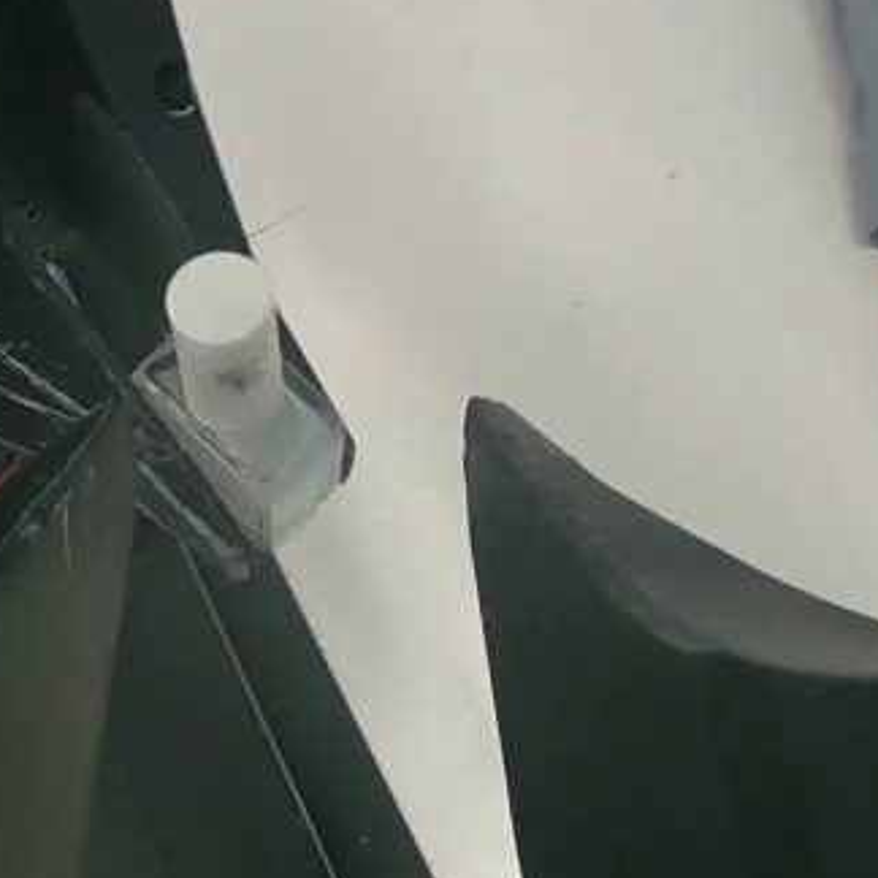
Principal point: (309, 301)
Input: In m, what are the coordinates of the small bottle in a camera-aligned frame (x right, y down, z forward) whose origin is the gripper's fingertip point?
Output: (-0.008, 0.000, 0.015)
